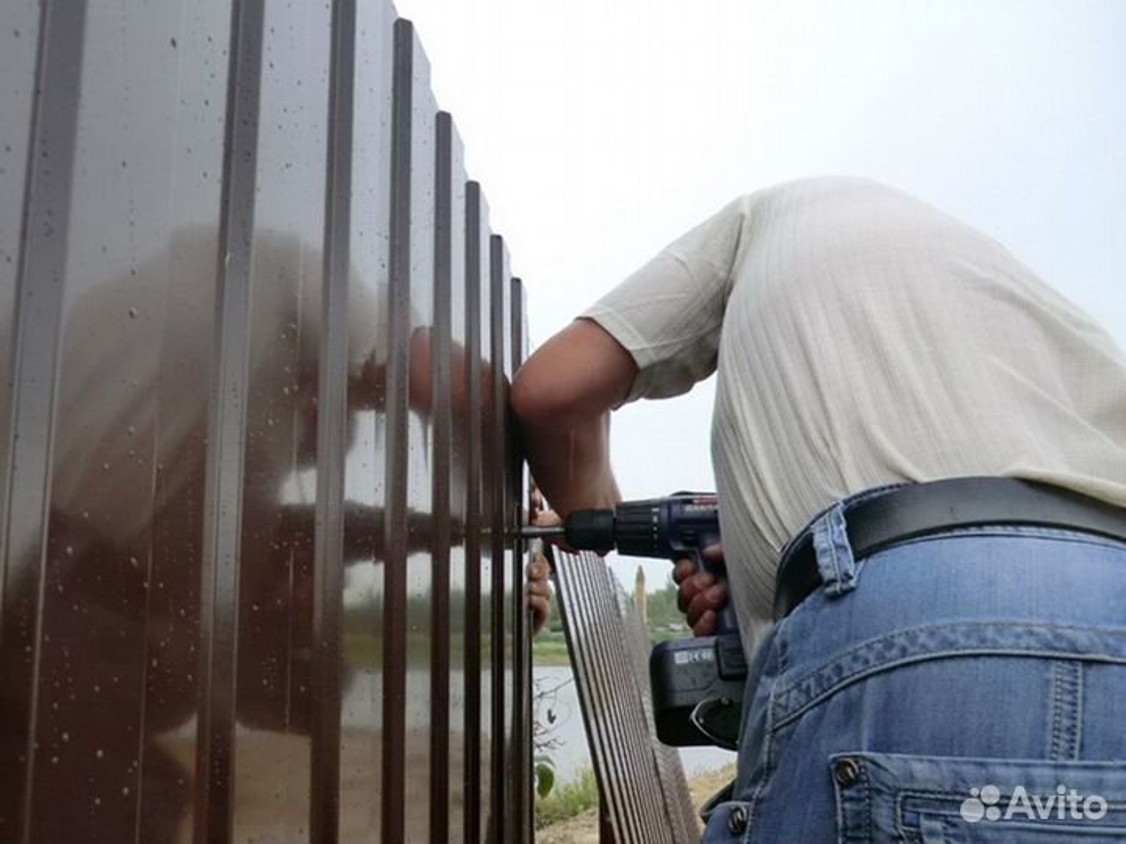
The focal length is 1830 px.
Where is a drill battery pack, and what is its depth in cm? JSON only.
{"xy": [698, 690], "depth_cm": 157.3}
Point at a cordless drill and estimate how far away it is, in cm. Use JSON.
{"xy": [676, 661], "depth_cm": 157.9}
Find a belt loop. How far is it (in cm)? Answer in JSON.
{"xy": [834, 552], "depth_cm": 127.4}
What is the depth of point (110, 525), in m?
0.966
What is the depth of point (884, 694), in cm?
122.1
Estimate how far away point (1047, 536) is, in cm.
125.7
